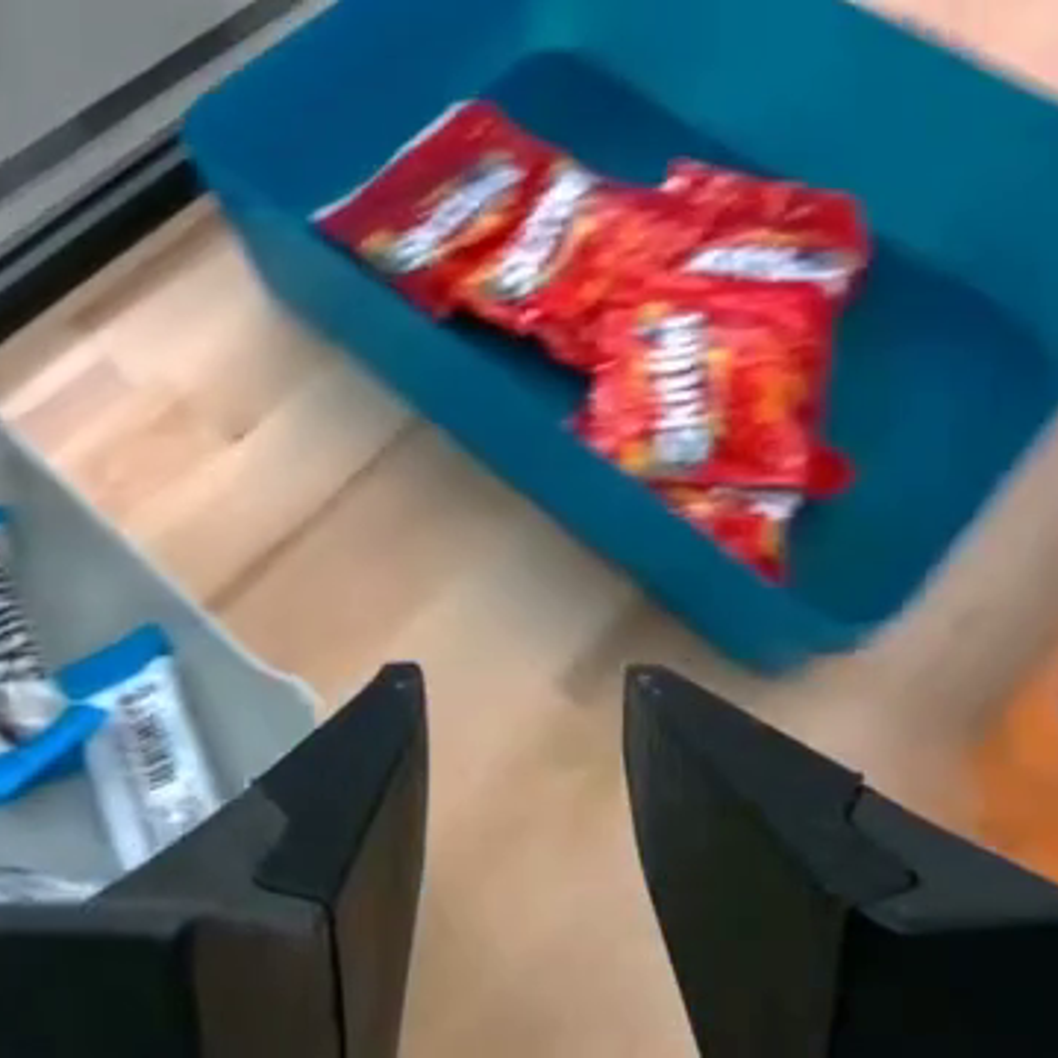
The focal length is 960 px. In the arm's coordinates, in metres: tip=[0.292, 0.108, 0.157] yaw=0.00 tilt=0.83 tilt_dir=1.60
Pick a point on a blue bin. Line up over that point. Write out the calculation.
Blue bin: at (1035, 218)
Going straight down, the gripper lands at: (500, 894)
Gap right in the image ~ 0.177 m
Gap up in the image ~ 0.196 m
Image right, in the arm's axes = (cos(yaw), sin(yaw)) = (cos(0.00), sin(0.00)) = (1.000, 0.000)
Image up, in the arm's axes = (-sin(yaw), cos(yaw)) = (0.000, 1.000)
Move = gap right * image right + gap up * image up = 0.177 * (1.000, 0.000) + 0.196 * (0.000, 1.000) = (0.177, 0.196) m
Goal = tip + move = (0.292, 0.108) + (0.177, 0.196) = (0.469, 0.304) m
Distance to move = sqrt(0.177**2 + 0.196**2) = 0.264 m
Lined up before the move (within 0.02 m)? 0.264 >= 0.02, so no
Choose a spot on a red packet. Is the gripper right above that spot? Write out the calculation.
Red packet: at (436, 207)
Going straight down, the gripper lands at: (500, 894)
Gap right in the image ~ -0.016 m
Gap up in the image ~ 0.230 m
Image right, in the arm's axes = (cos(yaw), sin(yaw)) = (cos(0.00), sin(0.00)) = (1.000, 0.000)
Image up, in the arm's axes = (-sin(yaw), cos(yaw)) = (0.000, 1.000)
Move = gap right * image right + gap up * image up = -0.016 * (1.000, 0.000) + 0.230 * (0.000, 1.000) = (-0.016, 0.230) m
Goal = tip + move = (0.292, 0.108) + (-0.016, 0.230) = (0.276, 0.338) m
Distance to move = sqrt((-0.016)**2 + 0.230**2) = 0.231 m
Lined up (within 0.02 m)? 0.231 >= 0.02, so no
